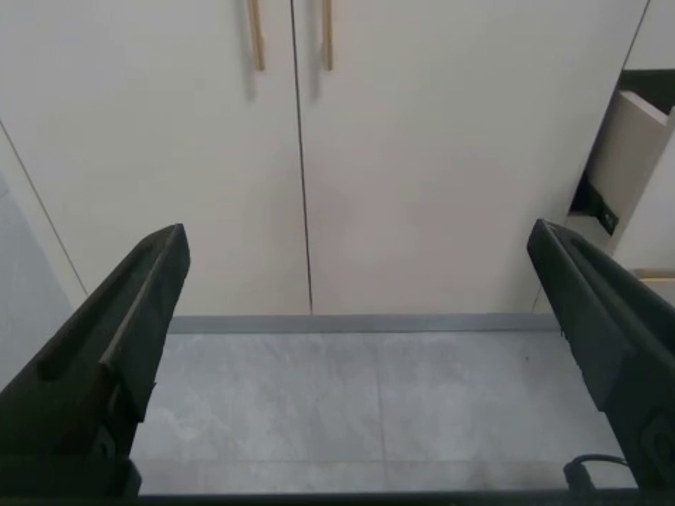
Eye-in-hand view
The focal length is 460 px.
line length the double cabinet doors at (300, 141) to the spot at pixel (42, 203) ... 420 mm
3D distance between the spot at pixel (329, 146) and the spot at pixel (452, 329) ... 534 mm
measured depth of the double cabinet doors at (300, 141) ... 642 mm
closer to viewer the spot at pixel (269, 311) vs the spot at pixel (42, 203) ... the spot at pixel (42, 203)
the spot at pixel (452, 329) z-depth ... 991 mm
